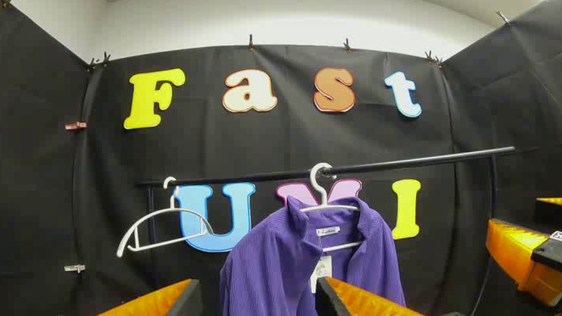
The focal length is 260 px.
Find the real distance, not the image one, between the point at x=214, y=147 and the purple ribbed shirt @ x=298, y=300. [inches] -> Estimated: 29.4 in.
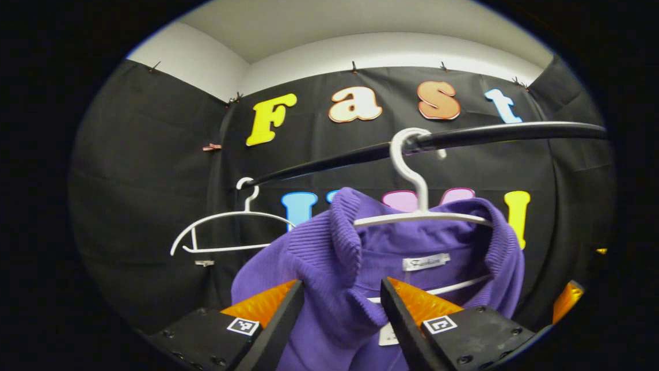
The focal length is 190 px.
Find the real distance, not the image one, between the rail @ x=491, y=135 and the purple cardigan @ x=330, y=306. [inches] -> Estimated: 8.6 in.
